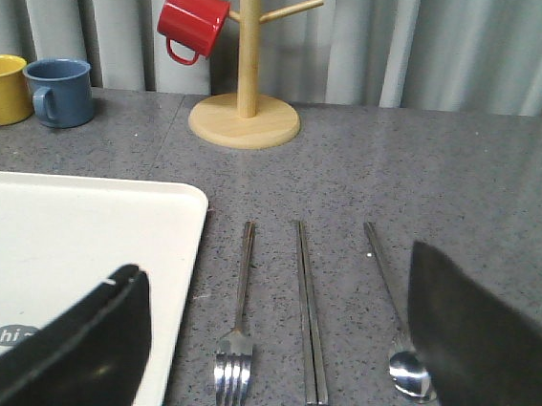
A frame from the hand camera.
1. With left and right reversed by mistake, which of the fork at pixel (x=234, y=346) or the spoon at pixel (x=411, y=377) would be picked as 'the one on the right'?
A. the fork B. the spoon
A.
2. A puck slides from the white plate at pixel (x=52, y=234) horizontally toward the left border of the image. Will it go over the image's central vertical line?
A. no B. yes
A.
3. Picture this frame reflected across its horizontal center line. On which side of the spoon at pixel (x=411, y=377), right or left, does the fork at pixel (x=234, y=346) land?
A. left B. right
A.
